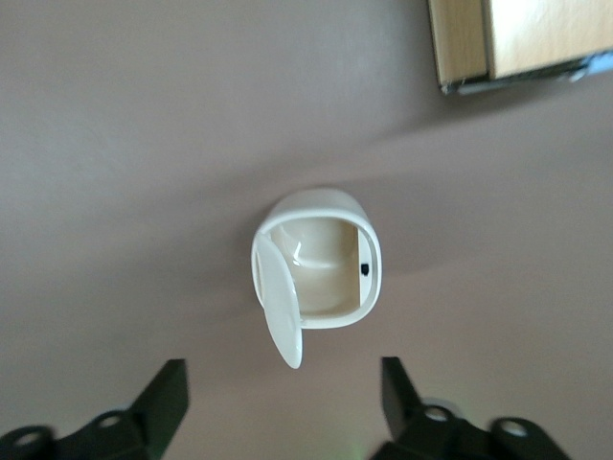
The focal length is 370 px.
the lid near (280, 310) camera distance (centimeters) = 38.1
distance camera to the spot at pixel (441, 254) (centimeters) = 49.9
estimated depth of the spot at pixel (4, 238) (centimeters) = 52.1
